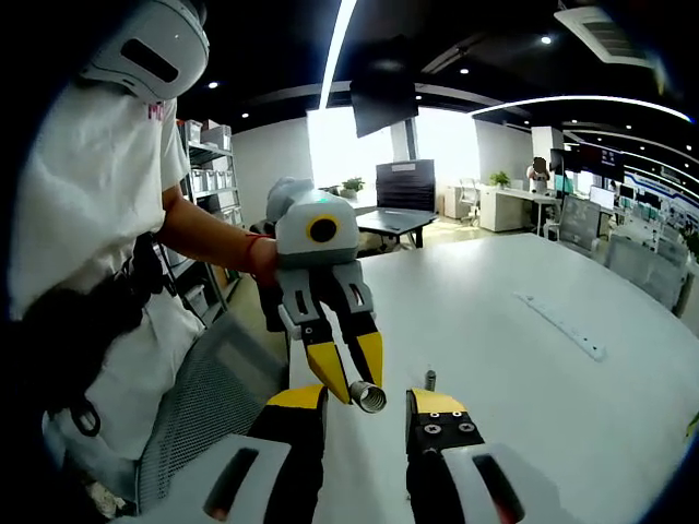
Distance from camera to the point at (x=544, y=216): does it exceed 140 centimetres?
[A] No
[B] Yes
[B]

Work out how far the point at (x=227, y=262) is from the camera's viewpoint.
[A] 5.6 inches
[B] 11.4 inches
[B]

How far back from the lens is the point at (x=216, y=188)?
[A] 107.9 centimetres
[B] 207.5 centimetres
[B]

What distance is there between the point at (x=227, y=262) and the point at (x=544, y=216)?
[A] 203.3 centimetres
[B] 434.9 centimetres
[B]

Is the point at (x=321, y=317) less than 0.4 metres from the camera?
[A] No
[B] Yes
[B]

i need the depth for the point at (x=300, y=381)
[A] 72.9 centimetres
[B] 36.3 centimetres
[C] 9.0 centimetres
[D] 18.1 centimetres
[B]

